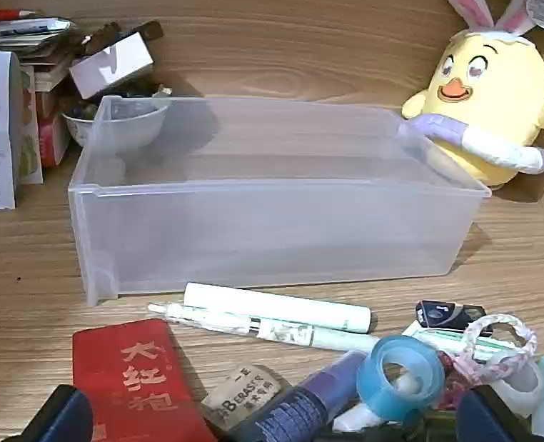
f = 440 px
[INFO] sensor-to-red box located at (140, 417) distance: 161mm
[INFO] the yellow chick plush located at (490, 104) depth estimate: 385mm
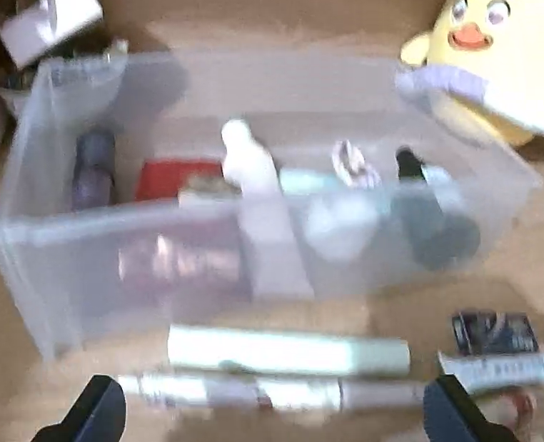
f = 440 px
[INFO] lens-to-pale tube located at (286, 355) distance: 180mm
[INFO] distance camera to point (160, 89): 272mm
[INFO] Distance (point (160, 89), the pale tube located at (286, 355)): 187mm
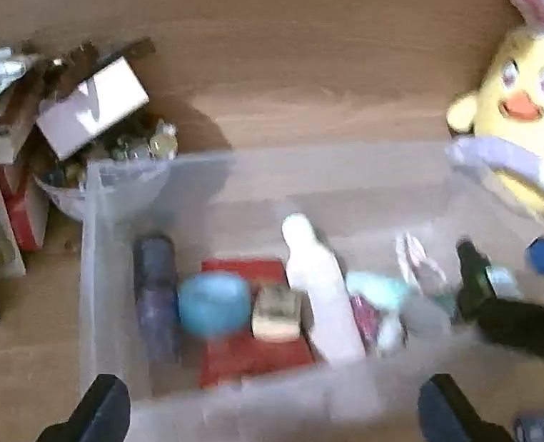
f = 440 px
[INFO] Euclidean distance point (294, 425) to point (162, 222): 154mm
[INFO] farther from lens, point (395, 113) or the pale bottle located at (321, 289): Point (395, 113)
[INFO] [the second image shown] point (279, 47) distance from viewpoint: 405mm
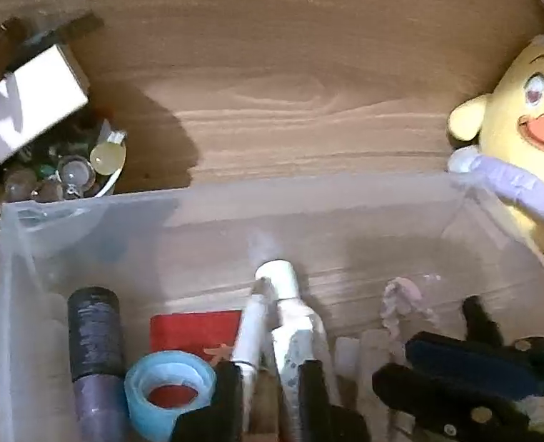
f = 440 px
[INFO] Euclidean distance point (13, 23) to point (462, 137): 352mm
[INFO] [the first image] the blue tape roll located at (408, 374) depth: 197mm
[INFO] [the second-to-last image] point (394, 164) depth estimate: 301mm
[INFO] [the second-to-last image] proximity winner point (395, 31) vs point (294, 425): Point (294, 425)
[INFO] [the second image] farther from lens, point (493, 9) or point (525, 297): Point (493, 9)
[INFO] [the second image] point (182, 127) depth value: 296mm
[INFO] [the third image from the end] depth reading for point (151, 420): 161mm
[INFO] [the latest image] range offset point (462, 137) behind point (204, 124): 56mm
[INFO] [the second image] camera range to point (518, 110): 304mm
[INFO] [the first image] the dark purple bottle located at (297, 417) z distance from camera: 166mm
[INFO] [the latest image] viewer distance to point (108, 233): 186mm
